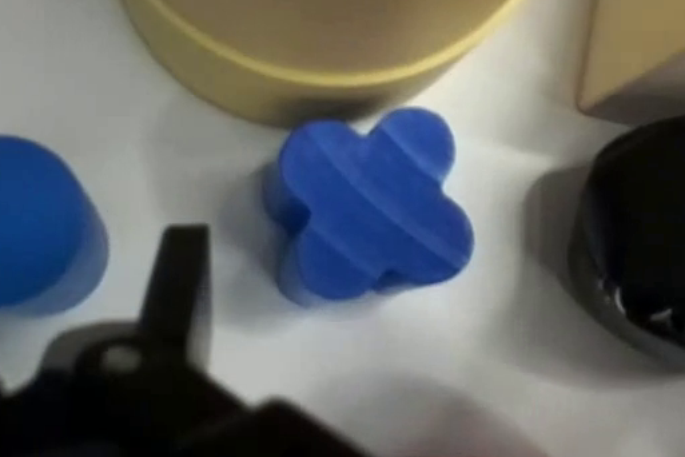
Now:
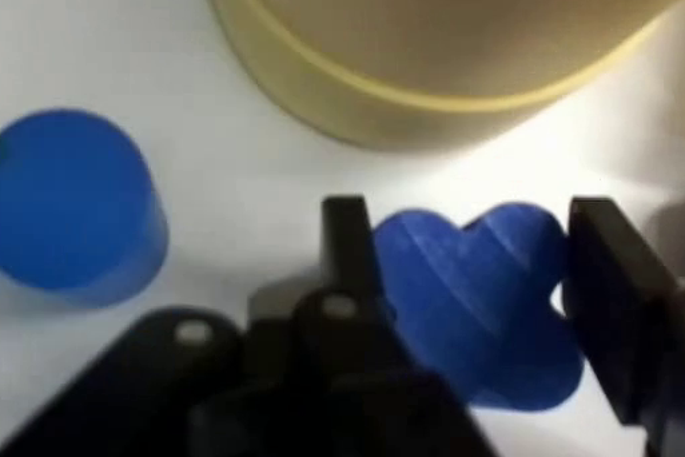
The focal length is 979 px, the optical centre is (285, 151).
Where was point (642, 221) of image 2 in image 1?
[526, 190]
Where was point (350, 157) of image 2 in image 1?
[262, 135]
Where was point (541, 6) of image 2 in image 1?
out of view
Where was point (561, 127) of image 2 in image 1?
[451, 100]
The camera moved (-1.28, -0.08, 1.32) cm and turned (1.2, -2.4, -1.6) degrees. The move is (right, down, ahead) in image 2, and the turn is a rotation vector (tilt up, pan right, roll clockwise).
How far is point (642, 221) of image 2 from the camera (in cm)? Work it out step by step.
In image 1: (526, 190)
Lens distortion: small
With the camera's turn undone = (526, 190) rotated by (-1.2, 2.4, 1.6) degrees = (569, 218)
Shift in x = 569 − 642 = -73 px
Pixels from centre = 569 − 285 = 284 px
Depth = (focal length × move right − pixels from centre × move ahead) ÷ shift = (979 × (-1.28) − 284 × 1.32) ÷ (-73) = (-1253.12 − 374.88) ÷ (-73) = -1628 ÷ (-73) = 22.3 cm
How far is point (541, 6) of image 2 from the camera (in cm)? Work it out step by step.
In image 1: out of view, so can't triangulate
Depth ≈ 13.2 cm
